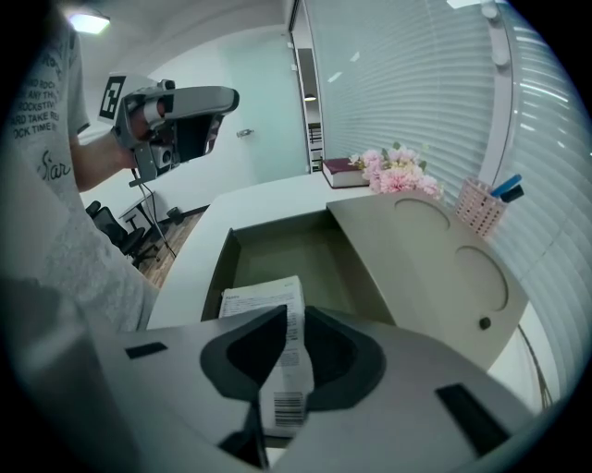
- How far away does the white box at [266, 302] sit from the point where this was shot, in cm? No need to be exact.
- 13 centimetres
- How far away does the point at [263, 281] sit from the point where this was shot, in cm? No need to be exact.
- 17 centimetres
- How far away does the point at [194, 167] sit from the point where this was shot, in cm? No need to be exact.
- 172 centimetres
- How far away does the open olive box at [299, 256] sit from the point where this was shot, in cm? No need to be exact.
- 19 centimetres
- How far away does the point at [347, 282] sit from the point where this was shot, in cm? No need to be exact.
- 15 centimetres
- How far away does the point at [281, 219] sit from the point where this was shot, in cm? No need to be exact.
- 20 centimetres
